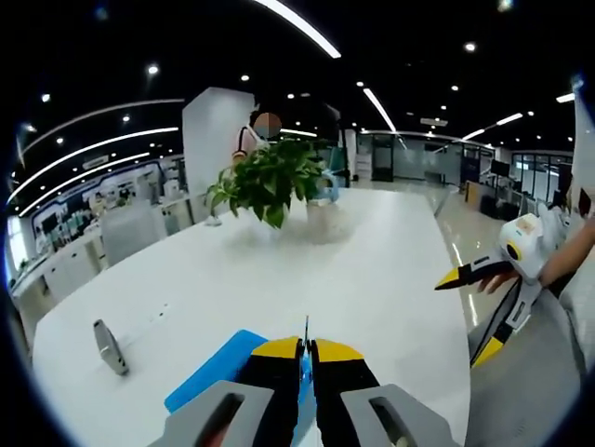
How much distance separates the camera from the point at (170,131) (m)?
Answer:
3.22
Quick sanity check: the point at (188,221) more than 7 m out from the camera? Return a boolean.
Answer:
False
Estimate, in the real 3D scene, the distance from the point at (177,243) to the point at (378,179). I need it in m.
Answer:
5.76
How far into the scene is the point at (378,179), counting from the camera (m)?
Answer:
5.43
Hey, which is nearer the camera, the point at (389,132) or the point at (224,218)?
Answer:
point at (224,218)
The point at (245,264) — depth (m)?
Answer:
0.54
Tell me the distance from the viewpoint to the point at (177,243). I need it in m.
Answer:
0.72
